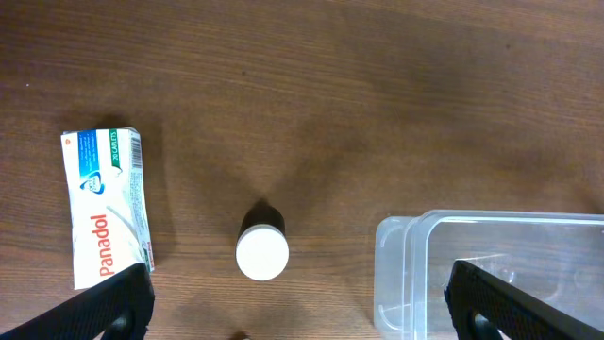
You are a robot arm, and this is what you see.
1. Give me the range from the camera to the container at (538, 249). [inches] A rough figure will do. Just the number.
13
2. Tell me the sideways distance I'd have to cover to line up with the white toothpaste box at (101, 151). [inches] A rough figure will do. Just the number. Positive means right.
-6
3. sideways move needed to align with the container at (538, 249)? [inches] A rough figure will do. Just the number. Count right as positive.
10
